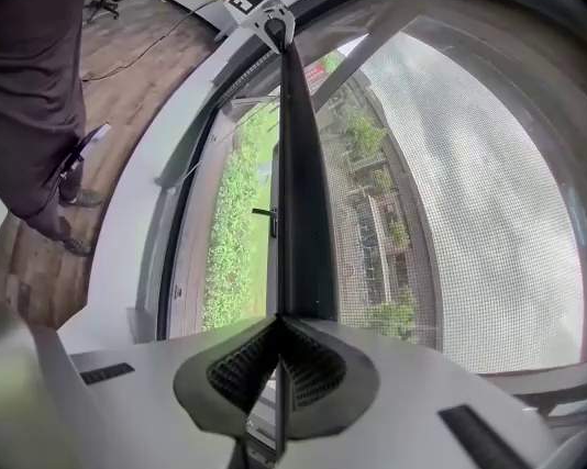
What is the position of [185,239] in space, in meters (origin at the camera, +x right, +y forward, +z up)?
(-0.268, 0.361, -0.014)

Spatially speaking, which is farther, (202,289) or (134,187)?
(134,187)

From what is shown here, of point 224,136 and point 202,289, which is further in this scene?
point 224,136

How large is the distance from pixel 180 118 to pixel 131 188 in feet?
2.813

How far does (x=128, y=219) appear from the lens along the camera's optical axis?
75.4 cm

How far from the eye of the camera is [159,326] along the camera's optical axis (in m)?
0.273

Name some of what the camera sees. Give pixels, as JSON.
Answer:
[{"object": "bar", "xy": [298, 170]}]

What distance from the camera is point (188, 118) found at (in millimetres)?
1202

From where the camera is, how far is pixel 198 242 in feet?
1.298

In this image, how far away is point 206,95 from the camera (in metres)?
1.407

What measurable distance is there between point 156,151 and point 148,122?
0.311m

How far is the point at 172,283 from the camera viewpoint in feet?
1.026

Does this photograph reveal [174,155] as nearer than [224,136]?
No

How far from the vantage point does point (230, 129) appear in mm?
555

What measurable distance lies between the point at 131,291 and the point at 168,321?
81.5cm

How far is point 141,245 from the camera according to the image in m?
0.806

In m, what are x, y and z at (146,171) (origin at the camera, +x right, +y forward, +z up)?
(-1.037, 0.878, 0.453)

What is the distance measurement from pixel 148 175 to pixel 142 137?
336mm
